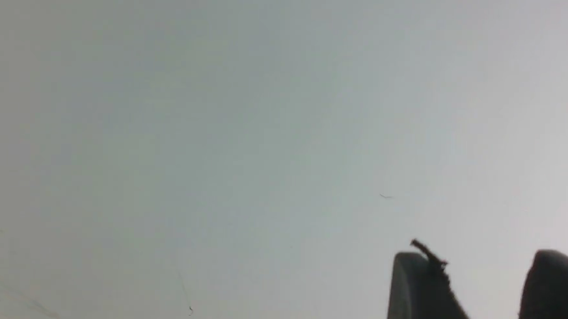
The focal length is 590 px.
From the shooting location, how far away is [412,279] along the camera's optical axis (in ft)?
0.344

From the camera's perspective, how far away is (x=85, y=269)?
1.833 feet

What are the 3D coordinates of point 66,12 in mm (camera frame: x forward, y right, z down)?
(461, -174, -118)

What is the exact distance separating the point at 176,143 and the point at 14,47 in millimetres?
155

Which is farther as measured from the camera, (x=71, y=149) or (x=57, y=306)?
(x=57, y=306)

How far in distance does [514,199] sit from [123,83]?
378mm

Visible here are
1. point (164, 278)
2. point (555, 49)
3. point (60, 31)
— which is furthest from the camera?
point (164, 278)

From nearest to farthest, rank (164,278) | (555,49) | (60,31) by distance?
1. (60,31)
2. (555,49)
3. (164,278)

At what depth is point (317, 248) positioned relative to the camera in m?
0.574

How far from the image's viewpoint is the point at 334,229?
567mm

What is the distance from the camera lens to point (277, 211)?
0.553m

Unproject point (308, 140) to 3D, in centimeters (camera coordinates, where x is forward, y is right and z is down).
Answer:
(52.8, 2.1, -1.7)

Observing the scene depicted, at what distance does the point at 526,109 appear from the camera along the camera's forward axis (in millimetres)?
536

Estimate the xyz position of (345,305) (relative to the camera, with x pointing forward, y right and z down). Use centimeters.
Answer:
(60.5, 6.2, 14.8)

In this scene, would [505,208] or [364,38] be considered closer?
[364,38]

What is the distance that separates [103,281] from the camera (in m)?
0.566

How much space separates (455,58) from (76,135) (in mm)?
334

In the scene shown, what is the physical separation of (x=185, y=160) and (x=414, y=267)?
43.0 cm

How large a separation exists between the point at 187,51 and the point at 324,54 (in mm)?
116

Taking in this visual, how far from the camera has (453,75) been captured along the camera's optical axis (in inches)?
20.28

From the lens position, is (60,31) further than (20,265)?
No

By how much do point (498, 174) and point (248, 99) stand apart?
0.802 ft

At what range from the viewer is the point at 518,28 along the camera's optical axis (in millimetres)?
505
